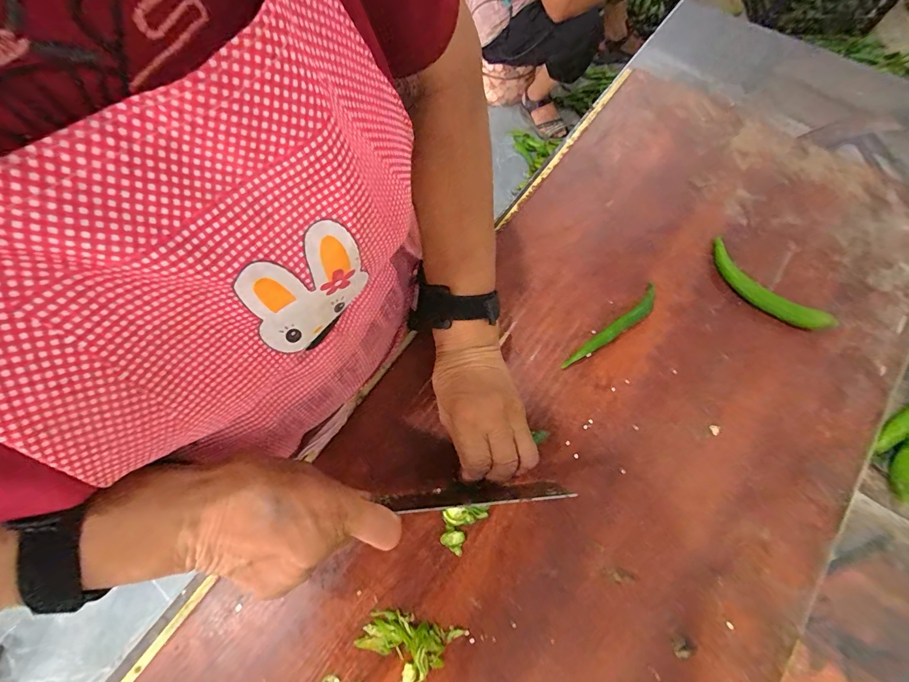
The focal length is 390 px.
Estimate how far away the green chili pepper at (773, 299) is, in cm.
39.5
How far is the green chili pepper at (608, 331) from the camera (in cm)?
39.1
